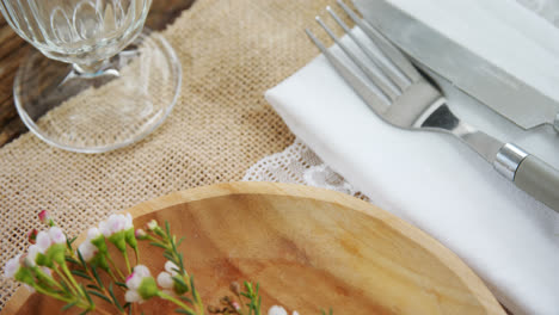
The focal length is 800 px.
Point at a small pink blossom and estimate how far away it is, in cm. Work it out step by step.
Position in the image: (115, 224)
Edge pixels: (99, 229), (130, 220)
Apparent span = sqrt((130 - 99)^2 + (229 - 220)^2) = 32 px
Physical span ≈ 1.1 cm
Depth = focal length * physical span / apparent span = 800 * 1.1 / 32 = 27.5 cm
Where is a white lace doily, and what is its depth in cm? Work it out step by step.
Position in the image: (299, 170)
Edge pixels: (253, 165), (367, 198)
Apparent span = sqrt((367 - 253)^2 + (198 - 165)^2) = 119 px
Physical span ≈ 5.0 cm
Depth = focal length * physical span / apparent span = 800 * 5.0 / 119 = 33.6 cm
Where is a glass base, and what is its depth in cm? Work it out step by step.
Position in the image: (99, 97)
Edge pixels: (19, 113), (180, 79)
Apparent span = sqrt((180 - 19)^2 + (113 - 79)^2) = 165 px
Physical span ≈ 7.4 cm
Depth = focal length * physical span / apparent span = 800 * 7.4 / 165 = 35.9 cm
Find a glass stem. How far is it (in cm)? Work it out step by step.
Position in the image: (90, 68)
Edge pixels: (74, 69), (104, 65)
Apparent span = sqrt((104 - 74)^2 + (69 - 65)^2) = 30 px
Physical span ≈ 1.4 cm
Depth = focal length * physical span / apparent span = 800 * 1.4 / 30 = 37.3 cm
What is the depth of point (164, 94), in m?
0.357
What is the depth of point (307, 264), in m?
0.290
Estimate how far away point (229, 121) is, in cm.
35.0
